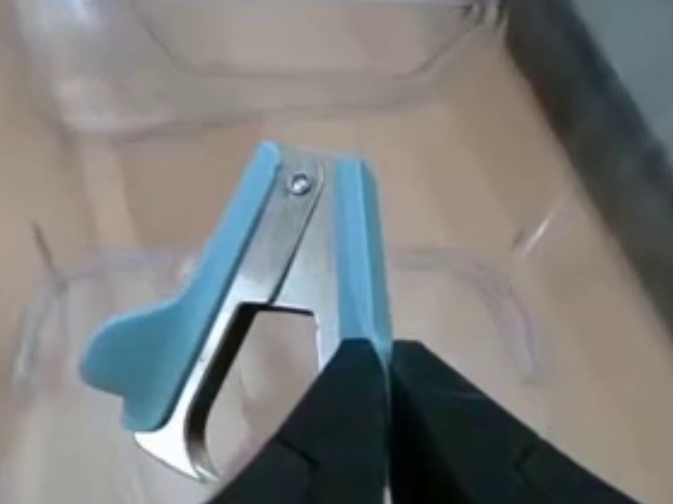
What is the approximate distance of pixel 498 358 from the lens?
0.742ft

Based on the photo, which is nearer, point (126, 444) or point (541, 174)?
point (126, 444)

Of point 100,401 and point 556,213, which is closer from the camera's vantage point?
point 100,401

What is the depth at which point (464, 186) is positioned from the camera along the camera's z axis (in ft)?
0.832

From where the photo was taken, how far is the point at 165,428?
0.128 metres

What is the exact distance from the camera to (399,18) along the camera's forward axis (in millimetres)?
284

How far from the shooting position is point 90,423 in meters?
0.202

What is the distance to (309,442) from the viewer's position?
0.242ft

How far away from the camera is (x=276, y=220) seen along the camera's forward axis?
0.130m

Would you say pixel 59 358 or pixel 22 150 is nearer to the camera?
pixel 59 358

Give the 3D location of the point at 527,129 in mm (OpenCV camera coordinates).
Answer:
(65, -42, 268)

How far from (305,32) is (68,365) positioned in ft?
0.463

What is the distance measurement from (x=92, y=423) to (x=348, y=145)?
4.58 inches

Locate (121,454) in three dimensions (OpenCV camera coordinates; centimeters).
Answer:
(-5.5, 5.2, 19.9)

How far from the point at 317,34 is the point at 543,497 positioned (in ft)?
0.766

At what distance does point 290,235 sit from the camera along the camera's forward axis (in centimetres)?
12.9

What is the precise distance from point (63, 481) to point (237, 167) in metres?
0.105

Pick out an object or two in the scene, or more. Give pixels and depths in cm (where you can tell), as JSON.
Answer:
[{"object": "blue staple remover", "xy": [232, 305], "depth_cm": 12.8}, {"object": "clear tray", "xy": [558, 271]}]
